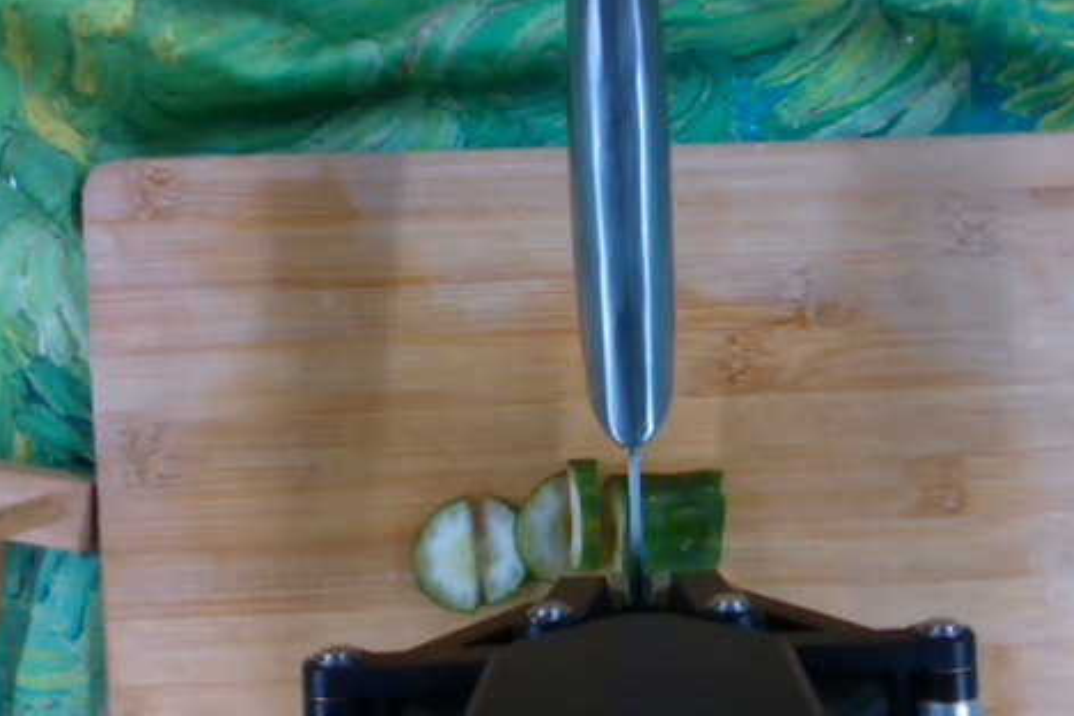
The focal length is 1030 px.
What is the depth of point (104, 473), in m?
0.314
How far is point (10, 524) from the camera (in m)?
0.294
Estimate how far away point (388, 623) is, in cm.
31.7
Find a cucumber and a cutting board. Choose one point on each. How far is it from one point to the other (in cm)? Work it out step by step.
Cucumber: at (444, 551), depth ≈ 31.1 cm
Cutting board: at (928, 281), depth ≈ 31.9 cm
Offset across the image ≈ 16.8 cm
Depth offset = 31.9 - 31.1 = 0.8 cm
Total distance = sqrt(offset across the image^2 + depth offset^2) = sqrt(16.8^2 + 0.8^2) = 16.8 cm
